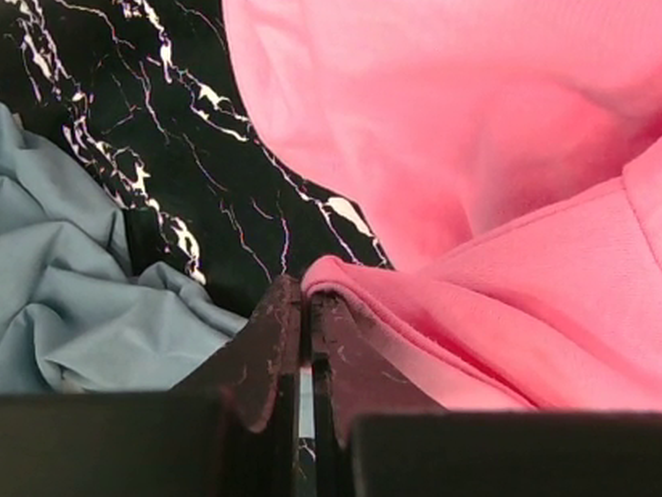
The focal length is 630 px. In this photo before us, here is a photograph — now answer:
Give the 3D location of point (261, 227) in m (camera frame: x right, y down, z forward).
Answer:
(-0.036, -0.011, 0.323)

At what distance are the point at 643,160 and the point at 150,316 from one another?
28.3cm

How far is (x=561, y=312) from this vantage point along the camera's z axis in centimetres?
16.8

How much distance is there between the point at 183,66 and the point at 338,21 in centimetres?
16.8

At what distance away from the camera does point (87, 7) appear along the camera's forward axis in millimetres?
366

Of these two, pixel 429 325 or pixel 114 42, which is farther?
pixel 114 42

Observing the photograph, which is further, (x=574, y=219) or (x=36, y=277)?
(x=36, y=277)

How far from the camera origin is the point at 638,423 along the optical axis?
34 millimetres

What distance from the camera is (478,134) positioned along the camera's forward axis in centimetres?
19.4

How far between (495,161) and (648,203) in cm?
5.4

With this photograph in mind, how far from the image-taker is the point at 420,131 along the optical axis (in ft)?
0.657

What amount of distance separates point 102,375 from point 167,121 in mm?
159

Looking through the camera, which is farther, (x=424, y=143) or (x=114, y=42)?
(x=114, y=42)

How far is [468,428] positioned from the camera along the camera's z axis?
1.60 inches

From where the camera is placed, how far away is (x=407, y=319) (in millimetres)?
157

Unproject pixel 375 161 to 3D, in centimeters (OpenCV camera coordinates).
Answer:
(1.5, -3.0, 21.2)

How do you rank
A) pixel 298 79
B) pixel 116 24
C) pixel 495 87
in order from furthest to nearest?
pixel 116 24 > pixel 298 79 > pixel 495 87

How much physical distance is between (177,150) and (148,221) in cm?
6.1

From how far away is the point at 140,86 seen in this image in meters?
0.354

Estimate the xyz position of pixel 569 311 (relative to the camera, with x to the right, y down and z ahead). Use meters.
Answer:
(0.063, 0.016, 0.167)

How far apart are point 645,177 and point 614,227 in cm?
1.4

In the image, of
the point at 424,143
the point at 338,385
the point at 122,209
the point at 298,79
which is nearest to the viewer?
the point at 338,385

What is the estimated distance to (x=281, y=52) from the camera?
231mm
